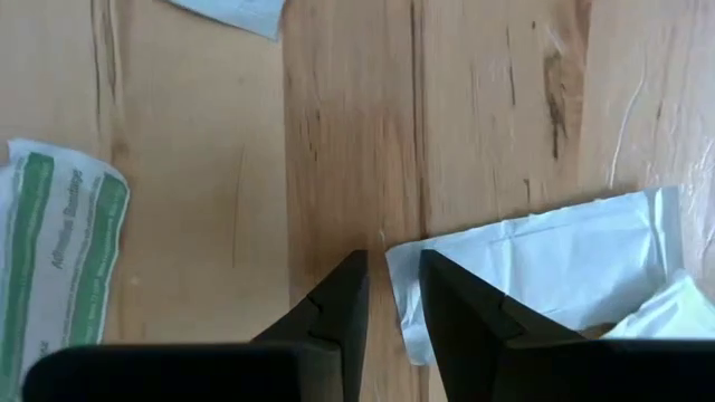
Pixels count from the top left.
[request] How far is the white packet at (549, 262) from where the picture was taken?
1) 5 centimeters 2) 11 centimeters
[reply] 2
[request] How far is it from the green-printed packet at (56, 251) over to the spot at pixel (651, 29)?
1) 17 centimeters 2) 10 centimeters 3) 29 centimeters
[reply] 1
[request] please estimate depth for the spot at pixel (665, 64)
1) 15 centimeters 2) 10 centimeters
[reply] 2
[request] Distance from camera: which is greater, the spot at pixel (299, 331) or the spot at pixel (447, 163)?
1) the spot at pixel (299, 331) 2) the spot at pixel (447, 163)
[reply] 2
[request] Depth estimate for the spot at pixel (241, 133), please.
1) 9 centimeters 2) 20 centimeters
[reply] 1
